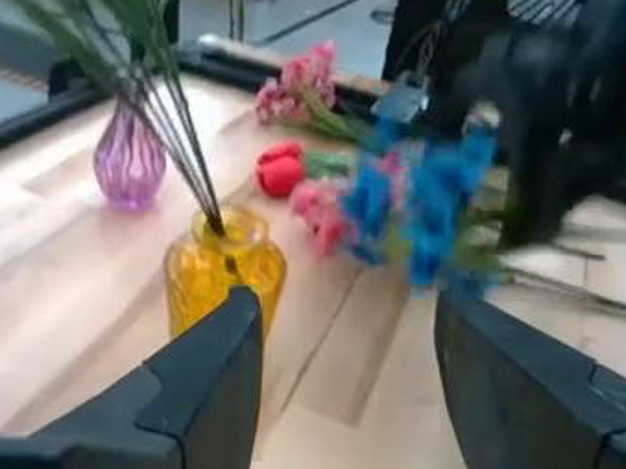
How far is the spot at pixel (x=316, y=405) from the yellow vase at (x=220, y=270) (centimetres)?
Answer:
10.7 cm
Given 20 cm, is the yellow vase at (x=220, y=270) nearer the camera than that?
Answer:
No
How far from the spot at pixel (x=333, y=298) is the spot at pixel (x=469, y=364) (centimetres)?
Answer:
36.9 cm
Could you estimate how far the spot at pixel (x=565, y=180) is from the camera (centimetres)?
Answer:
37.3 cm
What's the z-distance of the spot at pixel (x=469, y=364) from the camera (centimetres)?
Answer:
9.0 cm
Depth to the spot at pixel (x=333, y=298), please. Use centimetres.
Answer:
45.7 cm
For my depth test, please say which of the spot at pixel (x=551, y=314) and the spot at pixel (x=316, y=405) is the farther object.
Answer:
The spot at pixel (x=551, y=314)
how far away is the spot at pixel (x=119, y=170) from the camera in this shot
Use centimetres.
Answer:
49.1 cm
